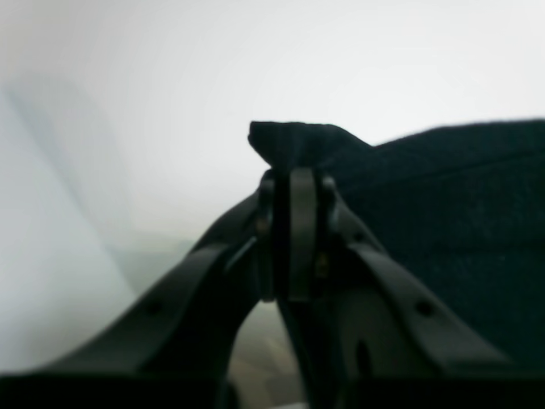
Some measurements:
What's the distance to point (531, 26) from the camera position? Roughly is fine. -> 0.23 m
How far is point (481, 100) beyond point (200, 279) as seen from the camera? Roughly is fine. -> 0.16 m
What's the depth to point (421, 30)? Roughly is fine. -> 0.22 m
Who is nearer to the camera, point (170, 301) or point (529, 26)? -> Point (170, 301)
